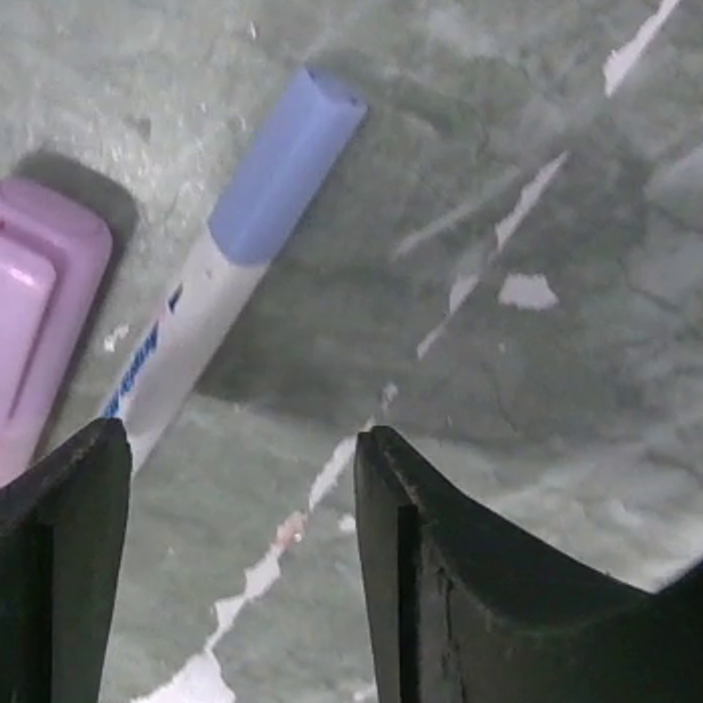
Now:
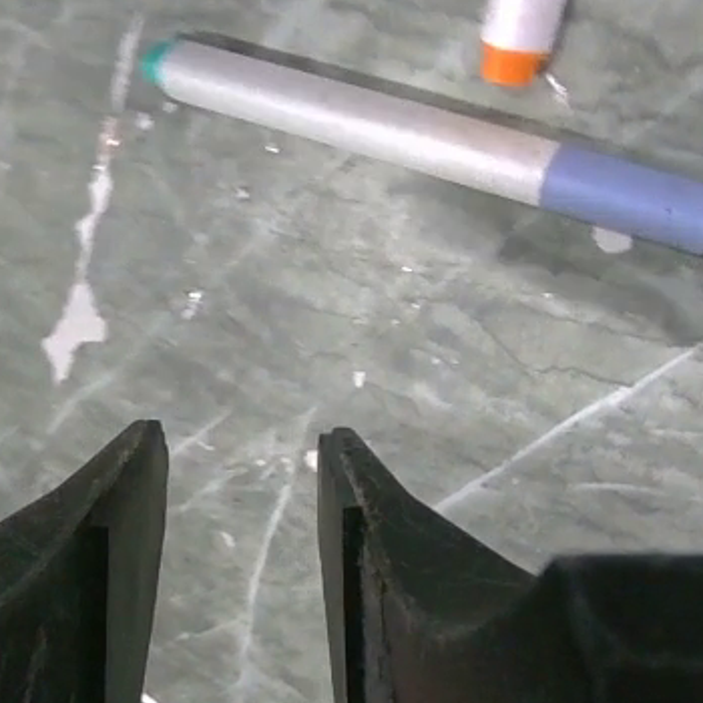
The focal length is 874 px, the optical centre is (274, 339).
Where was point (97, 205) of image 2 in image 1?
[251, 589]
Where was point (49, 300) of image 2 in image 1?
[152, 667]
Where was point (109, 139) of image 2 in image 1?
[290, 532]
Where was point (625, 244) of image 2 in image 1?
out of view
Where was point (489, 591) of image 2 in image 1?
on the gripper
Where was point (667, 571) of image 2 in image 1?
on the gripper
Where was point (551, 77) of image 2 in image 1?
out of view
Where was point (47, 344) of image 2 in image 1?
out of view
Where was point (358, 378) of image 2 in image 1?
out of view
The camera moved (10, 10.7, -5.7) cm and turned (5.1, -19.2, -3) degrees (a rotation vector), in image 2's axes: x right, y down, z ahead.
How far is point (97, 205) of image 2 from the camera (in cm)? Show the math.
Match in image 1: (251, 589)
Lens distortion: small
Without the rotation = (251, 589) rotated by (-5.1, 19.2, 3) degrees = (540, 697)
Shift in y = 697 - 205 = 492 px
Pixels from centre = 697 - 339 = 358 px
Depth = (focal length * move down - pixels from centre * move ahead) / shift = (874 * 10.7 - 358 * (-5.7)) / 492 = (9351.8 - (-2040.6)) / 492 = 11392.4 / 492 = 23.2 cm
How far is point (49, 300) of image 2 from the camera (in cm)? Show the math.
Match in image 1: (152, 667)
Lens distortion: small
Without the rotation = (152, 667) rotated by (-5.1, 19.2, 3) degrees = (429, 763)
Shift in y = 763 - 300 = 463 px
Pixels from centre = 763 - 339 = 424 px
Depth = (focal length * move down - pixels from centre * move ahead) / shift = (874 * 10.7 - 424 * (-5.7)) / 463 = (9351.8 - (-2416.8)) / 463 = 11768.6 / 463 = 25.4 cm
